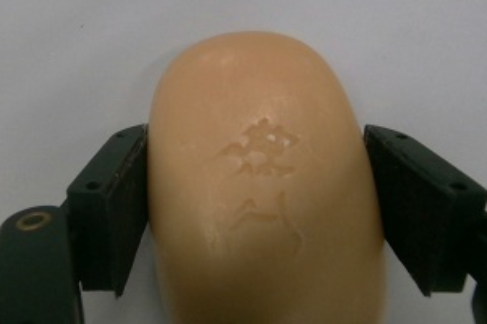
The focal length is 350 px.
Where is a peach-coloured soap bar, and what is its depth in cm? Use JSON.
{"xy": [266, 227], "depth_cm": 7.2}
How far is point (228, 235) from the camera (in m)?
0.072
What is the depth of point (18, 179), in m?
0.107
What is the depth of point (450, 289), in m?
0.069
